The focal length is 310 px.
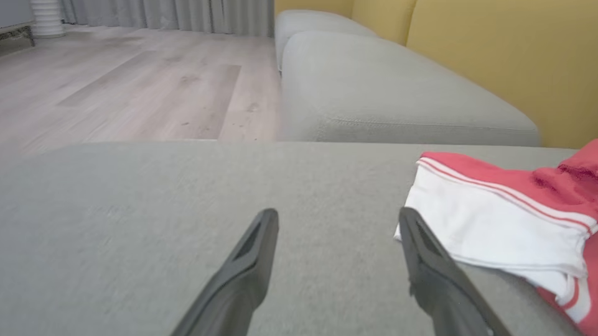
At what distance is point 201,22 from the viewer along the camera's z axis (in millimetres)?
3364

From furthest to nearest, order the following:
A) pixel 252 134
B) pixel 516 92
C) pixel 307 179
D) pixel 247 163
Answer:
1. pixel 252 134
2. pixel 516 92
3. pixel 247 163
4. pixel 307 179

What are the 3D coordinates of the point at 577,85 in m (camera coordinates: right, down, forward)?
(0.625, -0.191, 0.612)

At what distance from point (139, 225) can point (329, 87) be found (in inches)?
21.45

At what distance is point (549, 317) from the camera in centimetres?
16.7

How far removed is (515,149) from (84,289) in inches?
20.06

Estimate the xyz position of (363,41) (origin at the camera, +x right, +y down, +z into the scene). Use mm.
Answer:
(256, -503, 1222)

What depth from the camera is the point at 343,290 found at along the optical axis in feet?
0.613

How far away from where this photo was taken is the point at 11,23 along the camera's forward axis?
2136 mm

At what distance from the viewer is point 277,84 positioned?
1.926 m

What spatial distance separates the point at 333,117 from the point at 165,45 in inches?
100.08

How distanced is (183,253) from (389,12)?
1874mm

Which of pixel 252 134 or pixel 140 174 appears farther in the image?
pixel 252 134

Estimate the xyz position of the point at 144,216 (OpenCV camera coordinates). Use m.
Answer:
(-0.122, 0.039, 0.253)

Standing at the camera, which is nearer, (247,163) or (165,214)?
(165,214)

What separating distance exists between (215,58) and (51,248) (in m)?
2.401

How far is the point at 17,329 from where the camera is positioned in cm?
17.0

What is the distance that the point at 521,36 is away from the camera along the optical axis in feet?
2.562

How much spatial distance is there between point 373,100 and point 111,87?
154.4 centimetres

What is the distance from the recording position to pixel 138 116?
1377 mm

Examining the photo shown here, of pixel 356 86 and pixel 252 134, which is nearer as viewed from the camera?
pixel 356 86

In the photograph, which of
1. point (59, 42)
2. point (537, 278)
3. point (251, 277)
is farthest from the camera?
point (59, 42)

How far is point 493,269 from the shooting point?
19.9cm
